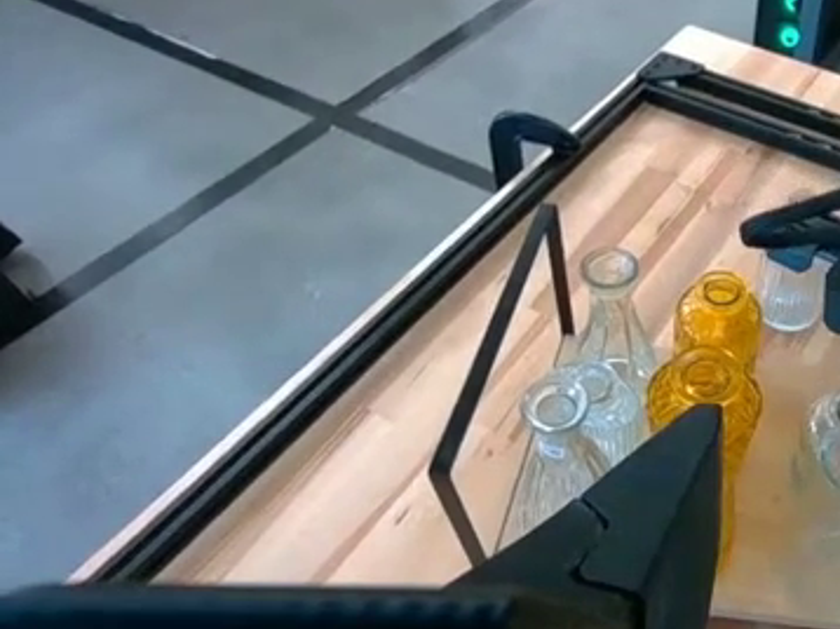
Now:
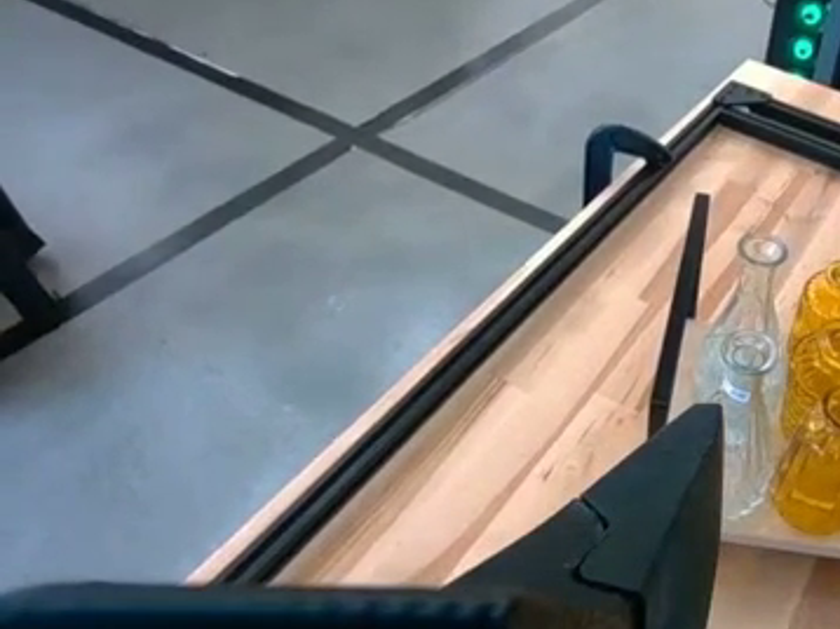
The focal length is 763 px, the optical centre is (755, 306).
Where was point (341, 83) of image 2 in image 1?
[318, 63]
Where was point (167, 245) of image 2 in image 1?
[145, 237]
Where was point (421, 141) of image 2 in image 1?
[401, 119]
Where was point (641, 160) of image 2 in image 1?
[548, 149]
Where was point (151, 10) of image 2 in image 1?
out of view
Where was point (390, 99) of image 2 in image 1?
[371, 75]
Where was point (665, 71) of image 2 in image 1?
[655, 32]
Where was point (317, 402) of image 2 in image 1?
hidden
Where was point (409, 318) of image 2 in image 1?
hidden
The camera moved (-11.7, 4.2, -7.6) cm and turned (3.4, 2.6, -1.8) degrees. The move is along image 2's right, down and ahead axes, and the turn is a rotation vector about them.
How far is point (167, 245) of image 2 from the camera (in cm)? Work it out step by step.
In image 1: (145, 237)
Lens distortion: too large to triangulate
Estimated depth: about 180.1 cm
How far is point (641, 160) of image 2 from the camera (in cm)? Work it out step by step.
In image 1: (548, 149)
Lens distortion: small
Corrected for the turn = (548, 149) rotated by (-3.4, -2.6, 1.8) degrees = (517, 187)
Disparity in x = 517 - 641 = -124 px
Pixels from centre = 517 - 755 = -238 px
Depth = (focal length * move right - pixels from centre * move ahead) / disparity = (763 * (-11.7) - (-238) * (-7.6)) / (-124) = (-8927.1 - 1808.8) / (-124) = -10735.9 / (-124) = 86.6 cm
